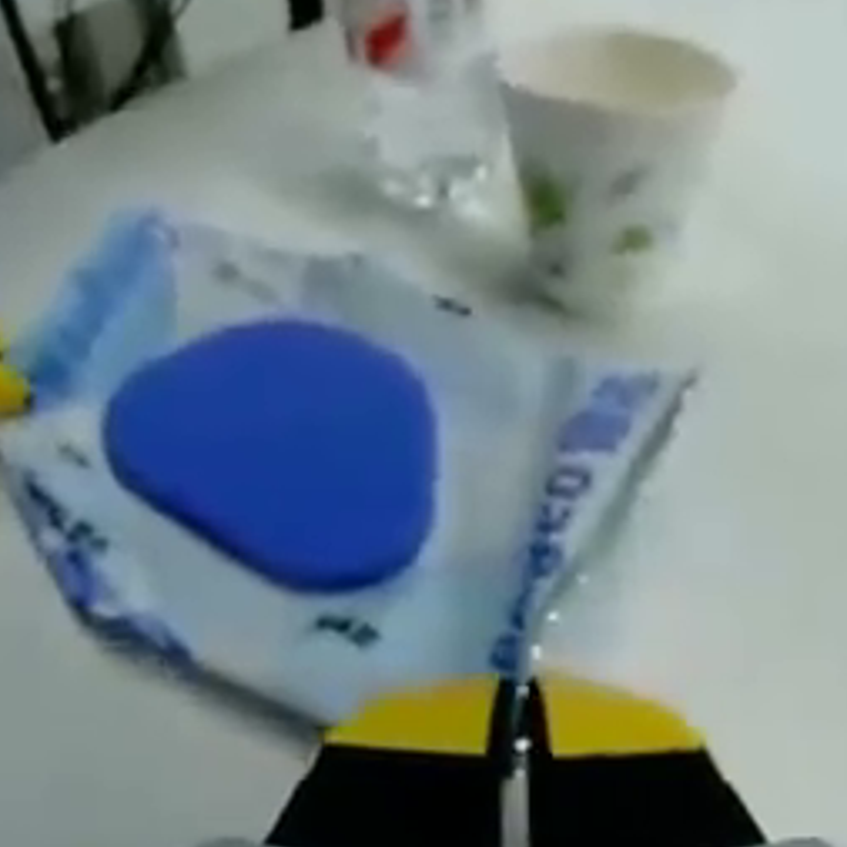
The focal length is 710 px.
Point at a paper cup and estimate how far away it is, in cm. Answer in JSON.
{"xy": [617, 108], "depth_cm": 17.8}
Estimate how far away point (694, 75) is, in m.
0.204
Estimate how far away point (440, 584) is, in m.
0.154
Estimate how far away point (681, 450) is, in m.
0.198
